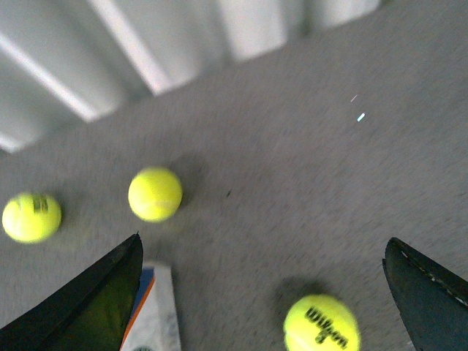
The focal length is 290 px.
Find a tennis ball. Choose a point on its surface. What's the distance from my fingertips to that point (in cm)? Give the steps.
Where the fingertips would meet: pixel (257, 244), depth ≈ 10.0 cm
Tennis ball: pixel (319, 323), depth ≈ 25.1 cm
Ahead = object depth − fingertip depth = 25.1 − 10.0 = 15.1 cm
Right of the fingertips ≈ 6.6 cm
Down from the fingertips ≈ 10.3 cm
Total distance = √(ahead² + right² + down²) = √(15.1² + 6.6² + 10.3²) = 19.4 cm
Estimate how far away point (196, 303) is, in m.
0.34
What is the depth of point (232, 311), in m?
0.33
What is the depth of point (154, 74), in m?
0.47
